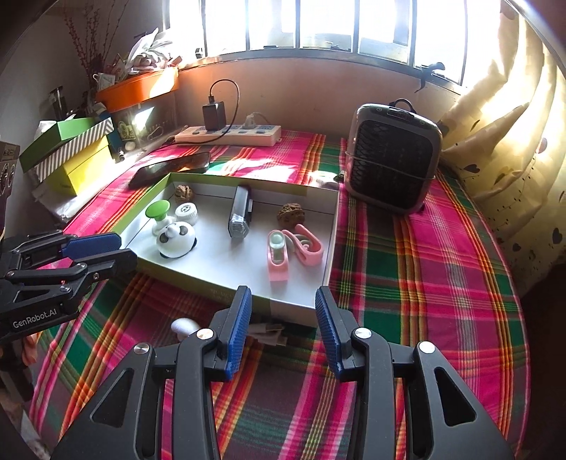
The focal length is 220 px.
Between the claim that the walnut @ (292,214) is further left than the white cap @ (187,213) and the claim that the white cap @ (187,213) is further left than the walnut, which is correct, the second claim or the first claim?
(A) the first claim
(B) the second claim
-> B
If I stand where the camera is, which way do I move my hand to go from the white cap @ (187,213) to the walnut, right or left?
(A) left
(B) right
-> B
